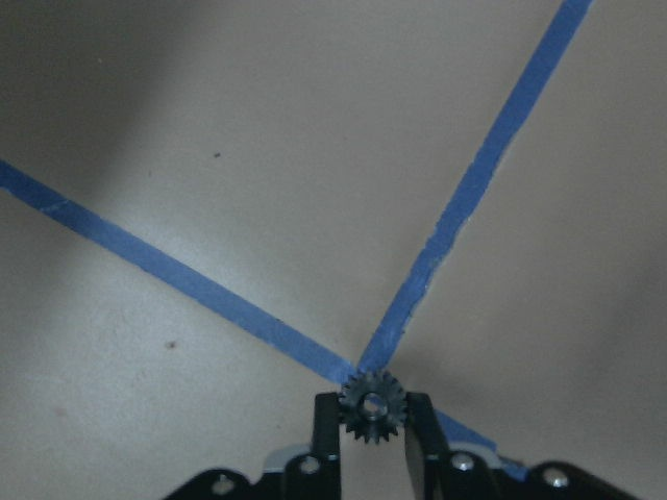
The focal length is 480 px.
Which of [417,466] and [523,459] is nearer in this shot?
[417,466]

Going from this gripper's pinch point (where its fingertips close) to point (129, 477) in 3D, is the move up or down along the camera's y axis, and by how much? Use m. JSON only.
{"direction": "down", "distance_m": 0.030}

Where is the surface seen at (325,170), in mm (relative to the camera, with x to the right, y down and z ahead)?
(-4, -31, 189)

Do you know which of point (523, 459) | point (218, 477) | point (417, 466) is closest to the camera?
point (218, 477)

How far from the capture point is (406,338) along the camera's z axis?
0.184m

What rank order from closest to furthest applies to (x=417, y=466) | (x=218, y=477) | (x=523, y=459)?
(x=218, y=477), (x=417, y=466), (x=523, y=459)

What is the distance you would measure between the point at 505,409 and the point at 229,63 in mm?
171

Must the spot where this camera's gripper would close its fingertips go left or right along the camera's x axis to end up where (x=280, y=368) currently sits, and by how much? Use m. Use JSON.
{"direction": "left", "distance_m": 0.033}

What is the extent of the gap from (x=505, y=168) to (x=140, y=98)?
5.77 inches

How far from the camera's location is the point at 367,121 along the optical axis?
0.189 m

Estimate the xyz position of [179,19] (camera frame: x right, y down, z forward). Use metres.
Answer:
(-0.063, -0.093, 0.195)

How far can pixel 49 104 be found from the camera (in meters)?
0.196

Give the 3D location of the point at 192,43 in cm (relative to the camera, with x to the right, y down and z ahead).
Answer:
(-5.7, -8.3, 19.4)

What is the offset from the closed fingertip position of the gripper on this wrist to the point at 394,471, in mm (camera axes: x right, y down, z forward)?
(10, 25, 22)

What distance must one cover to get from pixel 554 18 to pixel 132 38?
167 mm

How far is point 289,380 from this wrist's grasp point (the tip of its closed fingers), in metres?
0.040

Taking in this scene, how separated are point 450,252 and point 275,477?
10.5cm

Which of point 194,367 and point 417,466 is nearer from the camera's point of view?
point 417,466

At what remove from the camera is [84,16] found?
197 mm

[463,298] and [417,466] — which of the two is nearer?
[417,466]

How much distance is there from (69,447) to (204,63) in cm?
16.1

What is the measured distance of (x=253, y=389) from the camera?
186 millimetres

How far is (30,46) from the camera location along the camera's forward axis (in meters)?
0.198

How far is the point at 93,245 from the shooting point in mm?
192

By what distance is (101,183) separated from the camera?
0.193 meters

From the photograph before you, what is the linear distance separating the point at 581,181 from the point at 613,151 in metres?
0.017

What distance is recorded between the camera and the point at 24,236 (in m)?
0.194
